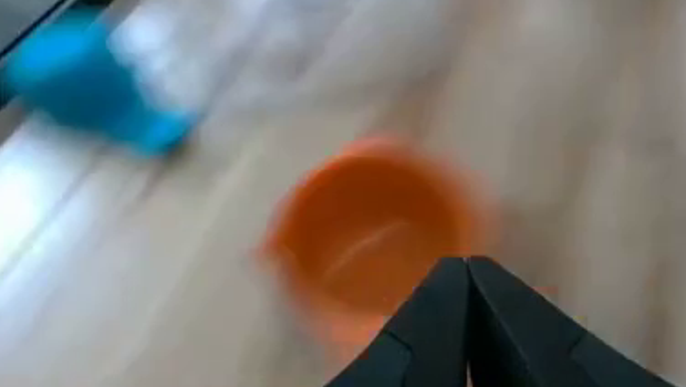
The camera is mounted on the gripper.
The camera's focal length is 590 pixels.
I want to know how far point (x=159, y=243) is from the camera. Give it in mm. It's about 315 mm away.
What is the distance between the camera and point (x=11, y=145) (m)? 0.385 m or so.
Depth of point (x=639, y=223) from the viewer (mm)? Estimated at 268 mm.
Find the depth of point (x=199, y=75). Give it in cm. Close to 39.9 cm.
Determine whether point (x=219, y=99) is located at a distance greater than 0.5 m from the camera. no
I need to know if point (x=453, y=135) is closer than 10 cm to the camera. no
